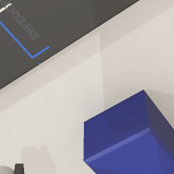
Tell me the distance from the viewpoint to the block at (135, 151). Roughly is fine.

130 millimeters

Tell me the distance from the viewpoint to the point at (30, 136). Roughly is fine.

154 millimeters

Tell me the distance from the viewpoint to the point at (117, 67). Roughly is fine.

138 millimeters

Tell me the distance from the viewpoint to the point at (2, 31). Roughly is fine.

120 millimeters

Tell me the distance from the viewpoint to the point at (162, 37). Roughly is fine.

132 millimeters

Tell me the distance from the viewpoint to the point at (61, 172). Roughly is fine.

164 millimeters

